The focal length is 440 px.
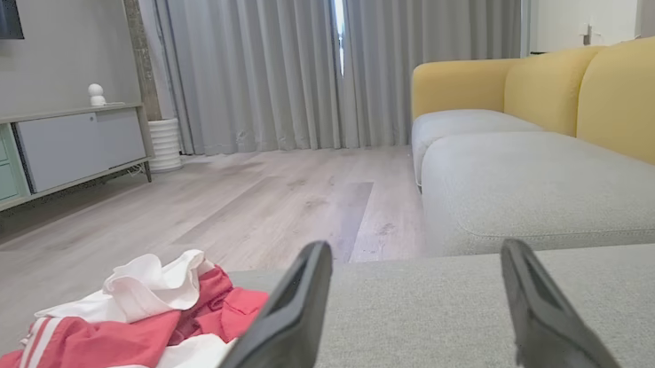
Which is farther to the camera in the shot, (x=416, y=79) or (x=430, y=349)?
(x=416, y=79)

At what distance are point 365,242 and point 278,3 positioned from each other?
273.8 centimetres

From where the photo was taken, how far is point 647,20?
157.5cm

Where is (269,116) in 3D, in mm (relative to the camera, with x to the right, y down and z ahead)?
(-470, -568, 3928)

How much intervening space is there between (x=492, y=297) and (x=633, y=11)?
1.894 metres

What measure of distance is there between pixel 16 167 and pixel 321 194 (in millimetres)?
1304

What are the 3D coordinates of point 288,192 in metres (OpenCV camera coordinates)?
(-0.196, 0.052, 2.434)

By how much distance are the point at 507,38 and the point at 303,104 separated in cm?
178.2

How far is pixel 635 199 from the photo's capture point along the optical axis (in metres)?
0.664

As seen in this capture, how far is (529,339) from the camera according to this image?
7.6 centimetres

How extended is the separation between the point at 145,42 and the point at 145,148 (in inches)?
31.03

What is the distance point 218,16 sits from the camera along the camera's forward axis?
150.47 inches

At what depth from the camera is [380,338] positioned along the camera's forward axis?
0.333 m

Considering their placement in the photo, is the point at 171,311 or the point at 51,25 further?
the point at 51,25

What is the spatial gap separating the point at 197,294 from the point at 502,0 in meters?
3.733

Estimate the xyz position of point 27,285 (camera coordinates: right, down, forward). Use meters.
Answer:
(-0.950, 0.333, 1.549)

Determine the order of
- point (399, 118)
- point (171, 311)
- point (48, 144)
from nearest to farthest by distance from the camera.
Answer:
point (171, 311), point (48, 144), point (399, 118)

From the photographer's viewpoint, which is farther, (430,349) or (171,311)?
(171,311)

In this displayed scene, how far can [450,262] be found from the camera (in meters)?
0.477

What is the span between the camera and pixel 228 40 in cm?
385.0

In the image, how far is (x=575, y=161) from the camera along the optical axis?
3.119 ft

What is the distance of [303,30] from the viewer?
3733 millimetres

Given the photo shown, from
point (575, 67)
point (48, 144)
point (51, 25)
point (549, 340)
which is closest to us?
point (549, 340)
